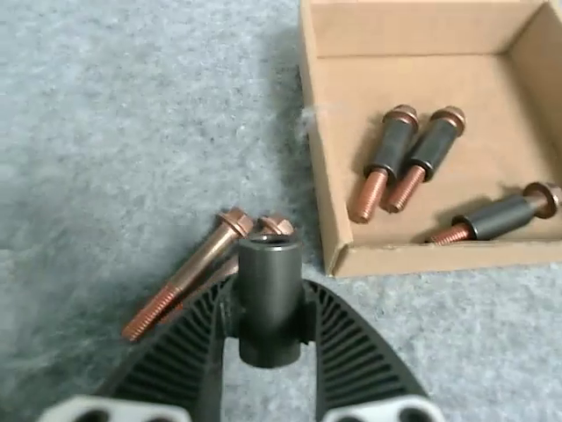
Could you figure out which of the cardboard box @ (327, 190) and the black sleeve @ (267, 294) is farther away? The cardboard box
From the black sleeve @ (267, 294), how far is the cardboard box @ (327, 190)? 77 mm
Can you tell how far the surface at (371, 367) is from the camera? 84 mm
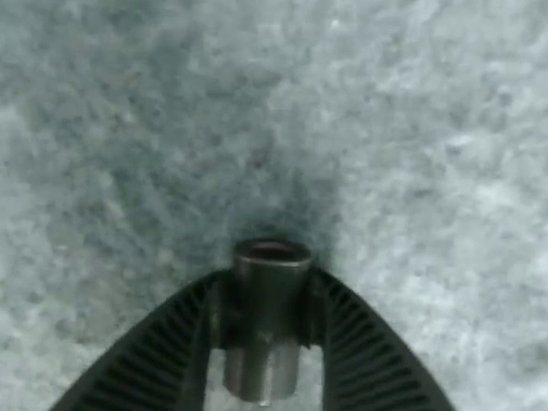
From the surface at (408, 294), how far is the dark metal sleeve @ (267, 313)? 33 mm
Can you tell how far the surface at (407, 262) is from the camera? 112 mm
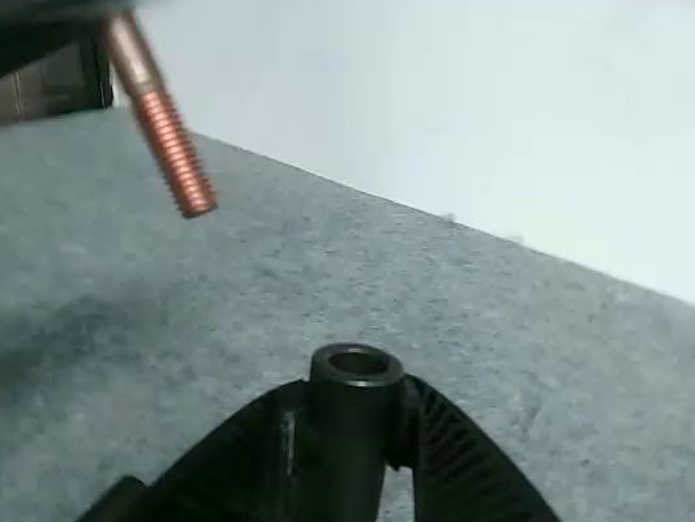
From the black sleeve @ (348, 424), how far is the surface at (664, 253)? 389 mm
Can you tell how far the black sleeve @ (348, 424) is from the camera? 115 mm
